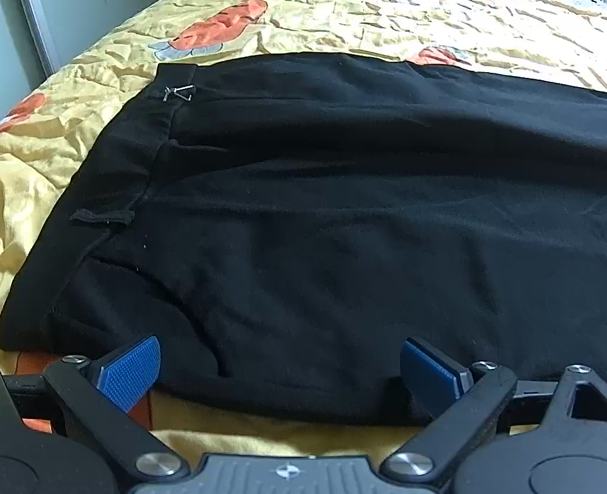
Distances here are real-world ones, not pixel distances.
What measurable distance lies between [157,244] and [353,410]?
0.142 meters

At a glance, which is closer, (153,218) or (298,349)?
(298,349)

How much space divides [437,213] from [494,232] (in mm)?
37

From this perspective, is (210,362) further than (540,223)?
No

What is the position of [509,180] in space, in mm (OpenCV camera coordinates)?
(140, -44, 266)

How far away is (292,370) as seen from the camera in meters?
0.183

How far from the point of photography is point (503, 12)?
1.787 ft

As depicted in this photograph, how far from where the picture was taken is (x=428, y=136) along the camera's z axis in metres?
0.280

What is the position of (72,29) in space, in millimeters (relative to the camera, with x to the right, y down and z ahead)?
(-587, -556, 884)

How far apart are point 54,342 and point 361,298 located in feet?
0.508

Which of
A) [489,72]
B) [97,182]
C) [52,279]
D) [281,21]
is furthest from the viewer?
[281,21]

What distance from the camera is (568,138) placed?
0.264 m

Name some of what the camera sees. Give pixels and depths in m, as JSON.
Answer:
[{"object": "black pants", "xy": [378, 221], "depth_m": 0.243}]

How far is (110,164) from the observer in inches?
11.36

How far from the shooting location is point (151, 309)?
7.96 inches

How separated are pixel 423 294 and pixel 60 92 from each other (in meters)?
0.409

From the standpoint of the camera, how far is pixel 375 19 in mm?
502

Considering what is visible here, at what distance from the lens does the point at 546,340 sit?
7.37 inches
